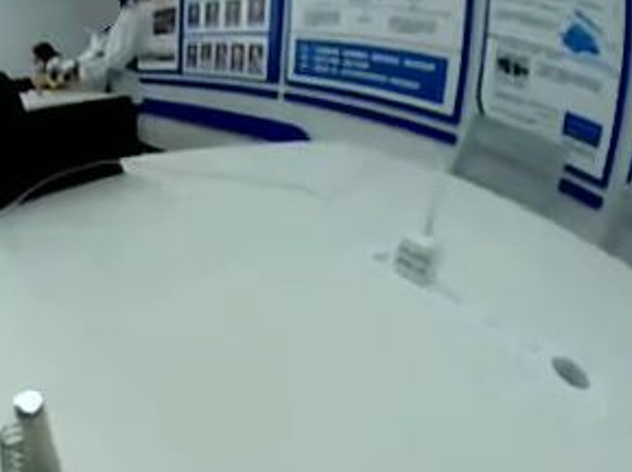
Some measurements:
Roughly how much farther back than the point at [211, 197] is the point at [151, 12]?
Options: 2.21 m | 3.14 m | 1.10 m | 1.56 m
3.14 m
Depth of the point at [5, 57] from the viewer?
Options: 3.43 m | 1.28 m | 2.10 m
3.43 m
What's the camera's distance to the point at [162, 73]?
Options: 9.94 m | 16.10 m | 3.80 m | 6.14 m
3.80 m
